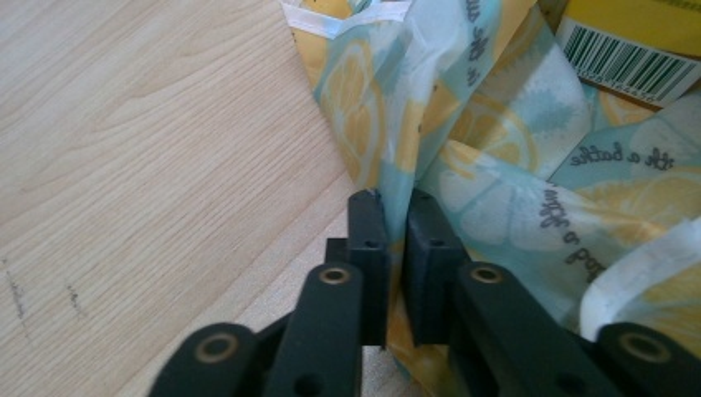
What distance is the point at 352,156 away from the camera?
11.2 centimetres

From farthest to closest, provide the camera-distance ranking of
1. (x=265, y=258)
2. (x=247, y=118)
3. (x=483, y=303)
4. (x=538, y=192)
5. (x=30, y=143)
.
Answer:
(x=30, y=143) → (x=247, y=118) → (x=265, y=258) → (x=538, y=192) → (x=483, y=303)

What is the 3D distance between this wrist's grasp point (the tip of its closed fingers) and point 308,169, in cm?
3.7

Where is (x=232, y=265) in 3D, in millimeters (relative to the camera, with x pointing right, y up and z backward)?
(-42, -24, -127)

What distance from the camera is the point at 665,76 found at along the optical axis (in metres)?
0.102

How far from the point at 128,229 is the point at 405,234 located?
0.114 meters

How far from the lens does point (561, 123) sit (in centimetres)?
10.0

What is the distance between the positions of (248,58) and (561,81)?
123 millimetres

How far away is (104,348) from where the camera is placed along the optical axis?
12.6cm

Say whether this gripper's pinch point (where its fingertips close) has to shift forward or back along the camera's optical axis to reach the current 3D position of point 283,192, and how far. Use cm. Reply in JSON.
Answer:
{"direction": "forward", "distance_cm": 1.9}

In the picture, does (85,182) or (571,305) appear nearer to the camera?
(571,305)

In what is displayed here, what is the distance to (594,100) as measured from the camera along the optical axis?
102 millimetres

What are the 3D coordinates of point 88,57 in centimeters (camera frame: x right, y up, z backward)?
(-13.4, 7.3, -18.2)

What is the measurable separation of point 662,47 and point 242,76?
14.4 centimetres

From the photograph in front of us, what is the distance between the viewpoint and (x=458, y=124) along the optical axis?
105 millimetres

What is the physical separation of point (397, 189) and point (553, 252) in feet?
0.138

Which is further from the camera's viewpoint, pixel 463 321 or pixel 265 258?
pixel 265 258

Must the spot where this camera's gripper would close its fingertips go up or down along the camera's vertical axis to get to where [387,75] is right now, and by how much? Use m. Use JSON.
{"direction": "up", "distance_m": 0.040}

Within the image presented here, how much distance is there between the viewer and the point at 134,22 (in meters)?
0.184

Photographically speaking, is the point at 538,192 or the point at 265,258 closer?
the point at 538,192

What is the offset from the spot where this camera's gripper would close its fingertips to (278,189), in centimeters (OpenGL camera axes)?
(-3.6, 1.1, -2.0)

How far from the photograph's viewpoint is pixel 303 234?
0.125 meters

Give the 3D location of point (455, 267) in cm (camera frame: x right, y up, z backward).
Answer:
(2.2, -1.4, -7.4)

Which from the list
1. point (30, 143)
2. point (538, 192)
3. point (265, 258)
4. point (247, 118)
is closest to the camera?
point (538, 192)

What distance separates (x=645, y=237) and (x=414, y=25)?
7.4 cm

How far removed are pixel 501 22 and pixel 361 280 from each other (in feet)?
0.257

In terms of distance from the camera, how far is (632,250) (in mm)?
84
